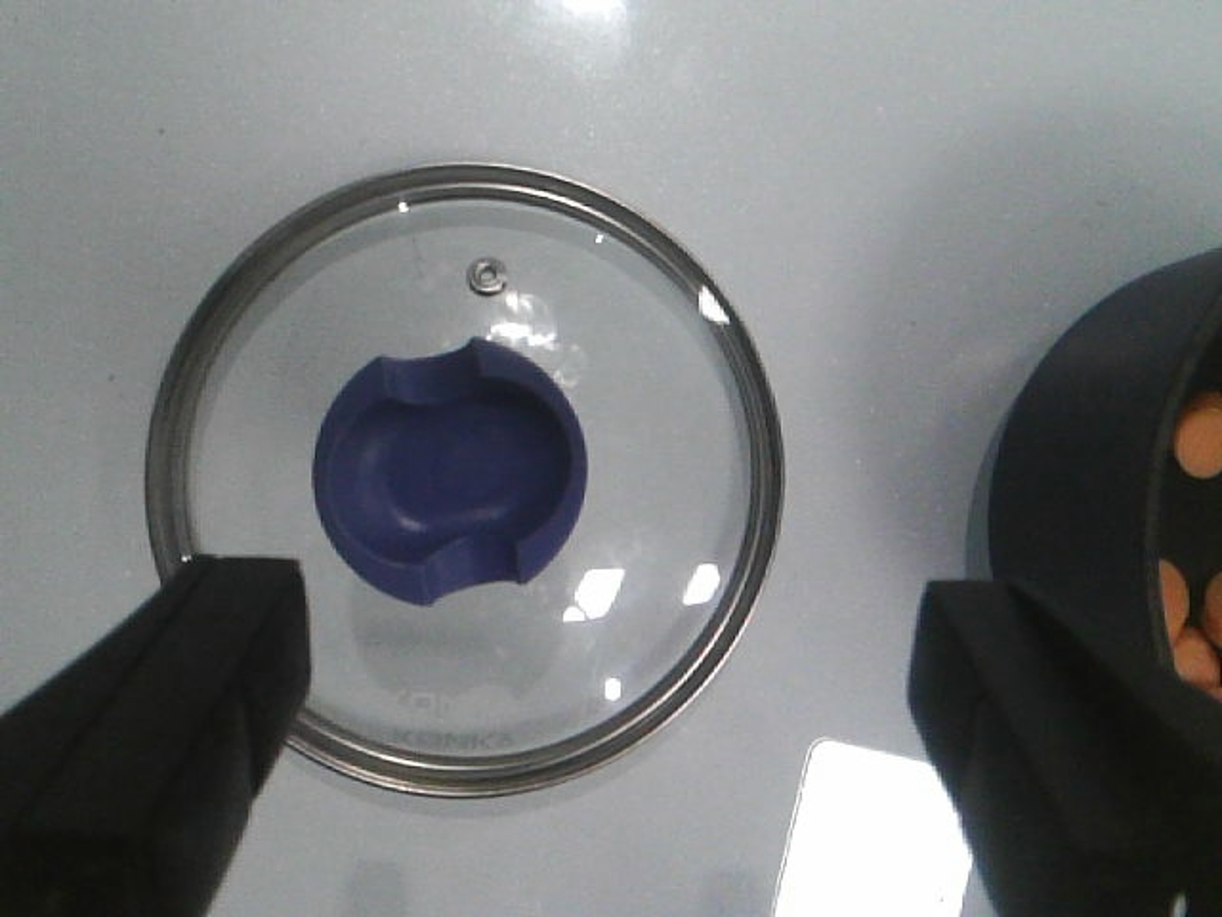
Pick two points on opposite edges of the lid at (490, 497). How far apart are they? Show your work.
Actual size ≈ 17.6 cm
Endpoints: (281, 224), (662, 722)
Size in pixels = √((662 − 281)² + (722 − 224)²) = 627 px
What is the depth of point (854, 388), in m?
0.27
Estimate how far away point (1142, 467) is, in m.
0.20
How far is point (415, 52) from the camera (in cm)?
27.4
